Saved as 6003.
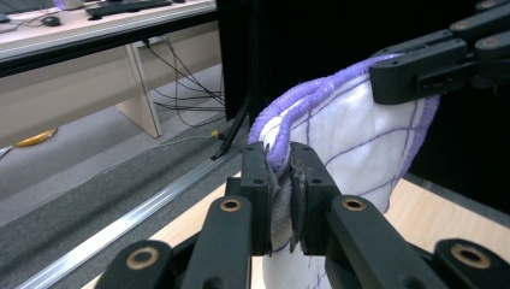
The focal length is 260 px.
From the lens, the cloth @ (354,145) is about 14 cm away.
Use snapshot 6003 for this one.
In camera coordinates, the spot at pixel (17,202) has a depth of 130 cm.
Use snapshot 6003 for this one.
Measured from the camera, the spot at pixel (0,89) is 105 cm away.
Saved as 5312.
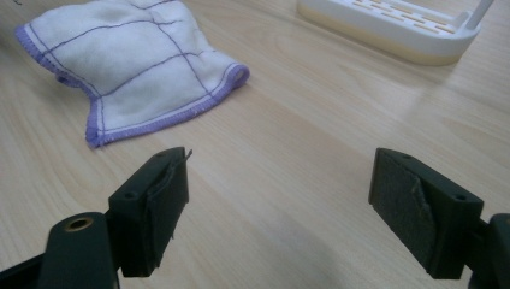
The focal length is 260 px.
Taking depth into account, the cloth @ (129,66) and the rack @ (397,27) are 21 cm apart.
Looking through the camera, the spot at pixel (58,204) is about 15 cm away.
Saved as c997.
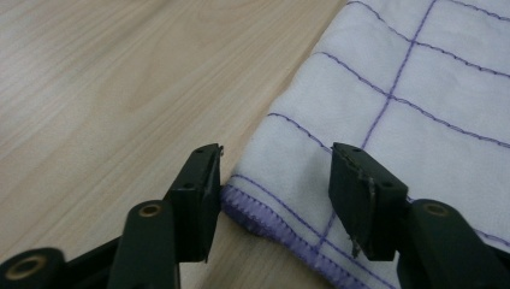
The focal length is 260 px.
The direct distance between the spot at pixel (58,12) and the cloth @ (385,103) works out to 21 cm.
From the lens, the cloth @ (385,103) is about 13 cm away.
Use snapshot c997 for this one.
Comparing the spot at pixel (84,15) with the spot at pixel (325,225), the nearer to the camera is the spot at pixel (325,225).
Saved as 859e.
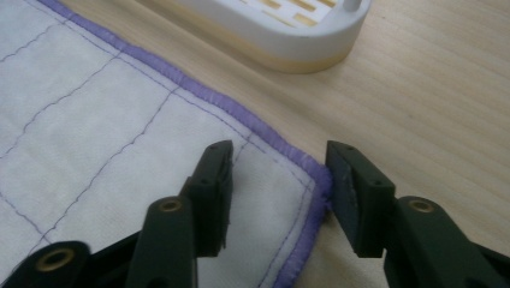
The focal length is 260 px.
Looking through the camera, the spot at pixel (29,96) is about 13 cm away.
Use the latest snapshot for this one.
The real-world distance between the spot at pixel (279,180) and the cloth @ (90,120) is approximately 10 cm.
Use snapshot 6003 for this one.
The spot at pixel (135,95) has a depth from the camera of 150 cm.
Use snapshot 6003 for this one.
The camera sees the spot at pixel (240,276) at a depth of 5 cm.
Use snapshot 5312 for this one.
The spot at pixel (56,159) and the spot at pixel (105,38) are 9 cm apart.
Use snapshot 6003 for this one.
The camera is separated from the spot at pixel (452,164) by 84 cm.
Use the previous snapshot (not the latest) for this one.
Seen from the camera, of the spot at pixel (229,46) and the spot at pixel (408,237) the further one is the spot at pixel (229,46).
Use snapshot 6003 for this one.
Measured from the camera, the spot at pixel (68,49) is 78 cm away.
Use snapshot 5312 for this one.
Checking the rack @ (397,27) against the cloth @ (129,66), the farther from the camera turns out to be the rack.
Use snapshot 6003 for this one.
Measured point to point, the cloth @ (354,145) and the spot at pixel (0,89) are 143 cm apart.
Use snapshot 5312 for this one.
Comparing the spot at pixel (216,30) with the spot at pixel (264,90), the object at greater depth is the spot at pixel (216,30).
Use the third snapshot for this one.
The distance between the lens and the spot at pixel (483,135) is 13 cm.
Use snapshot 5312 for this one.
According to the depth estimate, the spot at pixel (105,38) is 18 cm from the camera.
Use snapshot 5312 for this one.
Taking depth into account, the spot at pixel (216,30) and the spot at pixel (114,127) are 14 cm apart.
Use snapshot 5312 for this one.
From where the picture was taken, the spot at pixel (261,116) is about 19 cm away.
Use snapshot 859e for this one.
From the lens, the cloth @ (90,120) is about 13 cm away.
